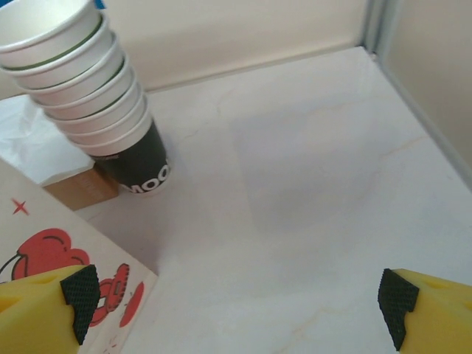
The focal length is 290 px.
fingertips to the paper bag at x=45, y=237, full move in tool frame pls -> 0.113 m left, then 0.035 m down, then 0.064 m forward
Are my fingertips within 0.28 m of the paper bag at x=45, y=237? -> Yes
